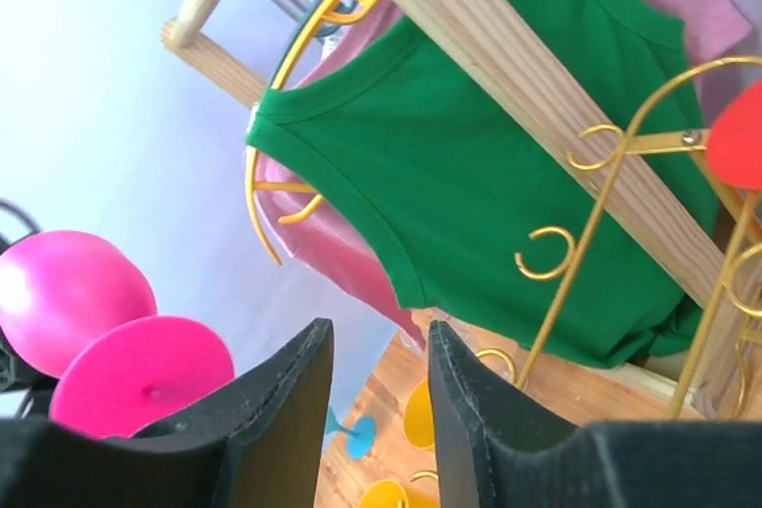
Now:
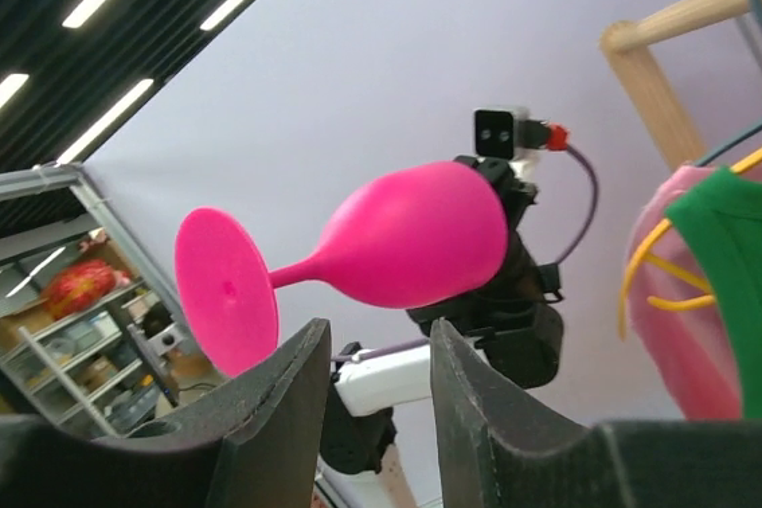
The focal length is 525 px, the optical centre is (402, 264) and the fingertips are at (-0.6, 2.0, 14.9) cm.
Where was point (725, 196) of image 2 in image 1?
[279, 110]
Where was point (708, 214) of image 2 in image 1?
[275, 128]
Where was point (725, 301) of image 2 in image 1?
[326, 192]
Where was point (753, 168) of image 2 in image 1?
[286, 81]
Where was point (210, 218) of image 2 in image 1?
out of view
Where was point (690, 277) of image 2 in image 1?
[298, 186]
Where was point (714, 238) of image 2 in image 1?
[290, 145]
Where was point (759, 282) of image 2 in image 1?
[339, 165]
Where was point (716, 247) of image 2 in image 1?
[297, 152]
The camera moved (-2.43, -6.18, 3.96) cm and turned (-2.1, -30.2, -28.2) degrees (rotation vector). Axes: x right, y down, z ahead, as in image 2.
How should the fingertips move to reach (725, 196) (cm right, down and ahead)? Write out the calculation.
Match in image 1: (279, 110)
Lens distortion: small
Corrected for the turn = (279, 110) rotated by (2.1, 30.2, 28.2) degrees = (653, 108)
Shift in y = 108 − 196 = -88 px
Pixels from centre = 108 − 264 = -156 px
Depth = (focal length × move down − pixels from centre × move ahead) / shift = (525 × (-6.18) − (-156) × 3.96) / (-88) = (-3244.5 − (-617.76)) / (-88) = -2626.74 / (-88) = 29.8 cm
Right of the camera ≈ 18.6 cm
Down from the camera ≈ -3.9 cm
Offset = (right, down, depth) − fingertips = (18.6, -3.9, 29.8) − (-0.6, 2.0, 14.9) = (19.2, -5.9, 14.9) cm
Is that point where the fingertips would close? no
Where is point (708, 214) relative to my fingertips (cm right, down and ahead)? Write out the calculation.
Match in image 1: (275, 128)
Lens distortion: small
Corrected for the turn = (275, 128) rotated by (2.1, 30.2, 28.2) degrees = (639, 125)
Shift in y = 125 − 214 = -89 px
Pixels from centre = 125 − 264 = -139 px
Depth = (focal length × move down − pixels from centre × move ahead) / shift = (525 × (-6.18) − (-139) × 3.96) / (-89) = (-3244.5 − (-550.44)) / (-89) = -2694.06 / (-89) = 30.3 cm
Right of the camera ≈ 18.0 cm
Down from the camera ≈ -2.9 cm
Offset = (right, down, depth) − fingertips = (18.0, -2.9, 30.3) − (-0.6, 2.0, 14.9) = (18.6, -4.9, 15.4) cm
Is that point where the fingertips would close? no
